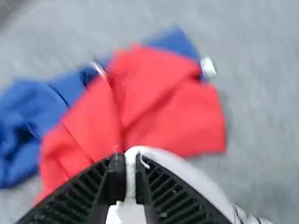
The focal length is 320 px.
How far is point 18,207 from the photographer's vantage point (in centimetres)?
36.6

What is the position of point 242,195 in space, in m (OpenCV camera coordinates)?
(0.095, 0.086, 0.341)

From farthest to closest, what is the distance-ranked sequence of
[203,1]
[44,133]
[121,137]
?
[203,1] > [44,133] > [121,137]

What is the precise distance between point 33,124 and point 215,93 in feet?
0.712

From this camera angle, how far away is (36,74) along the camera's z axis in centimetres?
43.2

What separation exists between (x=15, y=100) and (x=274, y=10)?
347 millimetres

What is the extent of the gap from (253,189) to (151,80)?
15.6 centimetres

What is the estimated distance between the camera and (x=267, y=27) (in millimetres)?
415

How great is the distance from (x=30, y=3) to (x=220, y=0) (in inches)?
10.99

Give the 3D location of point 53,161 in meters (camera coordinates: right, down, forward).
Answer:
(-0.101, 0.053, 0.342)

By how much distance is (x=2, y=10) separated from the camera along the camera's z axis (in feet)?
4.714

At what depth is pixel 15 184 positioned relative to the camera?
0.376 m

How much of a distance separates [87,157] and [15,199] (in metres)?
0.109

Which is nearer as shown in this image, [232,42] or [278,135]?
[278,135]

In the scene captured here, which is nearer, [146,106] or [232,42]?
[146,106]

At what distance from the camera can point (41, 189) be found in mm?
370

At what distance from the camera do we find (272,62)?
395 mm

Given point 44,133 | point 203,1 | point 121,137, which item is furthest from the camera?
point 203,1

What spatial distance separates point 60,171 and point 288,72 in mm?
283

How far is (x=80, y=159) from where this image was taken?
339 millimetres

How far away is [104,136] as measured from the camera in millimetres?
332

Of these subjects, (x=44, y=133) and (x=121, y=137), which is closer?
(x=121, y=137)

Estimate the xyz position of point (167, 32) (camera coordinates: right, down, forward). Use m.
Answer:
(0.024, -0.105, 0.429)
